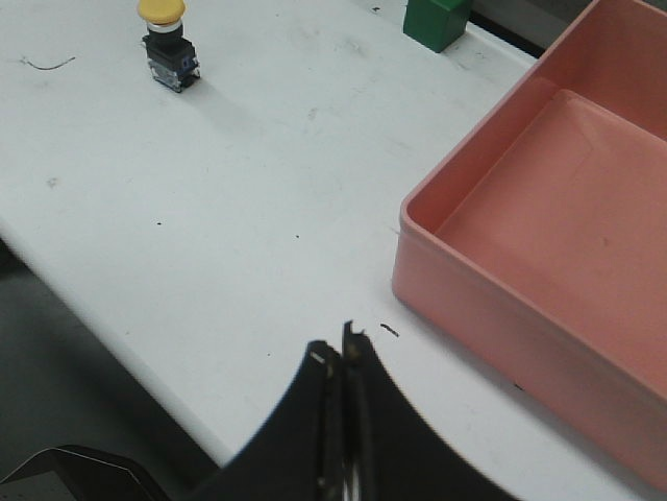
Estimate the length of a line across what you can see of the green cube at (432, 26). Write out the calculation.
Actual span ≈ 6.2 cm
Edge pixels: (403, 26), (465, 26)
Apparent span = 465 − 403 = 62 px
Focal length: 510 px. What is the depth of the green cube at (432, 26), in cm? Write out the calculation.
Depth = focal length × actual span ÷ apparent span = 510 × 6.2 ÷ 62 = 51.0 cm
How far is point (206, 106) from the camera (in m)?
0.47
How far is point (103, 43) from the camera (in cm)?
50.0
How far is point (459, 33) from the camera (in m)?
0.54
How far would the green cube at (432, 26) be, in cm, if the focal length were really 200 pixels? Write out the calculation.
Depth = focal length × actual span ÷ apparent span = 200 × 6.2 ÷ 62 = 20.0 cm
